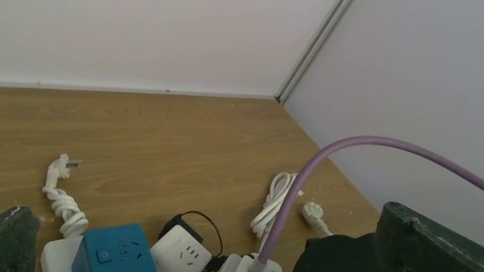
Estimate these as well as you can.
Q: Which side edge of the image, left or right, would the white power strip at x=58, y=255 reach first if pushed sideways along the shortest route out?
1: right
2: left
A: 2
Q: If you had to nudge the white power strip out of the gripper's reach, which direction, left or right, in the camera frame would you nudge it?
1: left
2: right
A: 1
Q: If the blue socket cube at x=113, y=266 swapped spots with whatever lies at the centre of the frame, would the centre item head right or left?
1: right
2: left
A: 2
